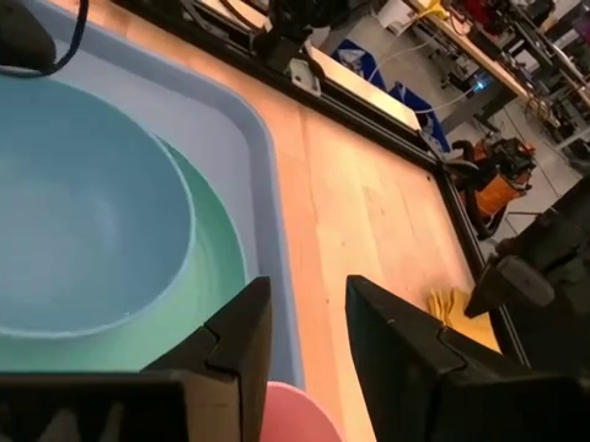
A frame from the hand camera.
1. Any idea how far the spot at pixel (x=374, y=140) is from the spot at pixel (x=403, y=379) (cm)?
60.1
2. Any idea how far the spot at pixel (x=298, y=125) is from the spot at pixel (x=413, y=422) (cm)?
48.5
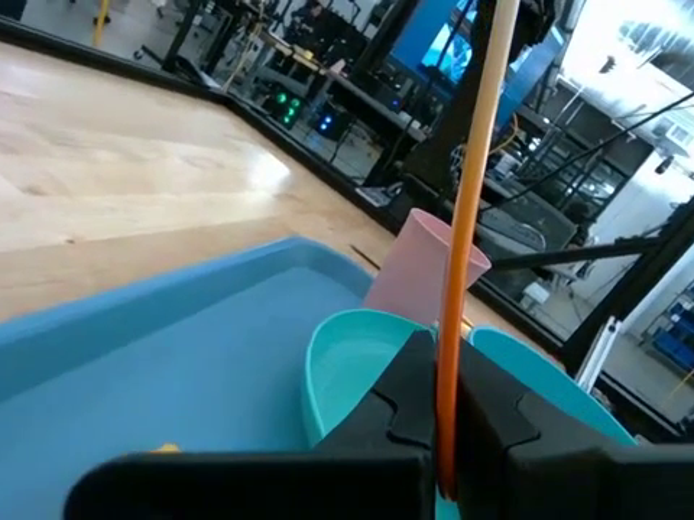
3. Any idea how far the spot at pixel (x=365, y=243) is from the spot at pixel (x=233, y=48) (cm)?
443.8
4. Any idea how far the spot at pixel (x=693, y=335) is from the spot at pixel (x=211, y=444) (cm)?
570.7
